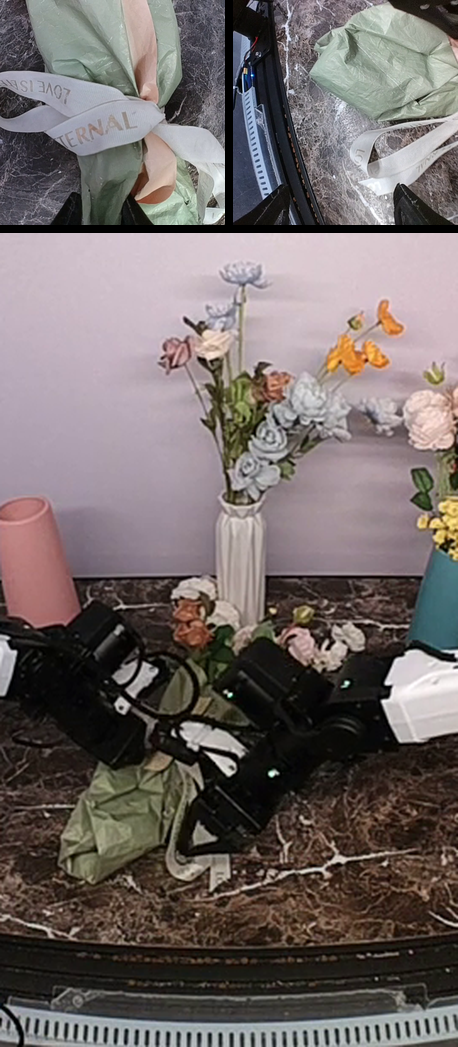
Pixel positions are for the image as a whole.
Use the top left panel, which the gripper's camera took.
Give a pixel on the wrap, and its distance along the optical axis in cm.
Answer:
(91, 42), 8.2 cm

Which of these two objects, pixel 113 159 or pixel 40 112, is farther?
pixel 40 112

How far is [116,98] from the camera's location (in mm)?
79

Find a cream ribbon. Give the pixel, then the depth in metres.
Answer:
[91, 119], 0.078 metres

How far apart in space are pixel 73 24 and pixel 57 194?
145 mm

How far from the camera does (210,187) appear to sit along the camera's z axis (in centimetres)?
9.7

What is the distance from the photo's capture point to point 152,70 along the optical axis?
0.278 feet

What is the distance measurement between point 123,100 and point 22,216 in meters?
0.17

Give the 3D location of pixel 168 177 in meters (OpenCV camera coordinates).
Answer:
(0.036, 0.040, 0.091)

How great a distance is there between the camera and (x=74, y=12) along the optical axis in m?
0.08

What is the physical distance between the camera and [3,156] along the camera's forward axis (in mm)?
128

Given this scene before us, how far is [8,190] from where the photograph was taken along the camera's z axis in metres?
0.13

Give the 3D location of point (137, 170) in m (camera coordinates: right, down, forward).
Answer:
(0.014, 0.031, 0.082)

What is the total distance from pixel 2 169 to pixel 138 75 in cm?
15.3

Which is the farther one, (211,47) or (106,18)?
(211,47)

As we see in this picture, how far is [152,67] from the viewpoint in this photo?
8.5 cm

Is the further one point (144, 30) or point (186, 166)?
point (186, 166)

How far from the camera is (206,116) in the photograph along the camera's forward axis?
0.15 meters

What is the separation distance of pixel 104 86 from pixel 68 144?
0.116 feet
